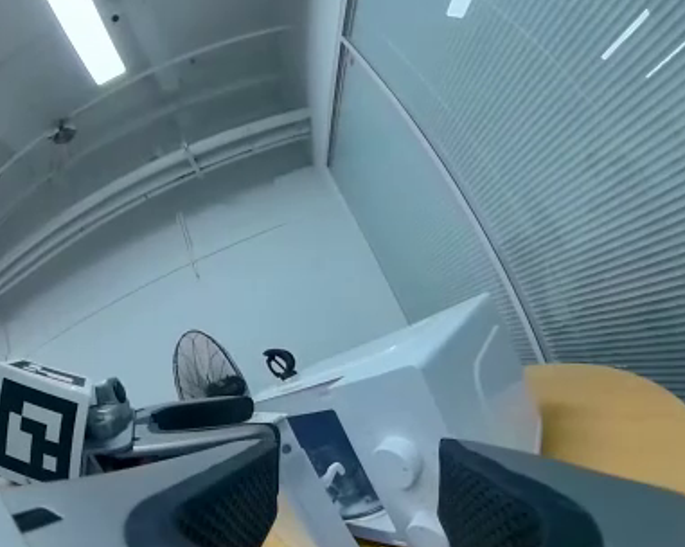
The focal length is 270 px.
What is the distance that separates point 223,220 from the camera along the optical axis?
7.458 feet

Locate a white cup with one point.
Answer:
[331,479]

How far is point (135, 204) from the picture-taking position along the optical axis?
1895 mm

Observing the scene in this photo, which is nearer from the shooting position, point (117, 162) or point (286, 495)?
point (286, 495)

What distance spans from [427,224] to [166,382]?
215.4 cm

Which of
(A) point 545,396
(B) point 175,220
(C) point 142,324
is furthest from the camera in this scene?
(B) point 175,220

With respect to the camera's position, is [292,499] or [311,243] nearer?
[292,499]

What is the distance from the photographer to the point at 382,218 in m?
1.669

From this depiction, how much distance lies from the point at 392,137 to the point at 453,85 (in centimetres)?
45.7

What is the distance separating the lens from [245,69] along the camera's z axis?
2.097 m

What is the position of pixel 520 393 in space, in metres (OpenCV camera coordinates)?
(0.236, 0.154, 0.295)

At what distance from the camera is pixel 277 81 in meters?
2.368

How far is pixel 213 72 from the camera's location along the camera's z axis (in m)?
2.000

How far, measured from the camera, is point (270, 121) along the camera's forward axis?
6.458 ft

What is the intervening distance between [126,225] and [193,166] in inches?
38.16

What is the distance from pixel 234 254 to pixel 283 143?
1.011 meters

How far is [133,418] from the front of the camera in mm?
158

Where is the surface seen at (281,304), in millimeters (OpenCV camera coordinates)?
(-474, 238, 2060)
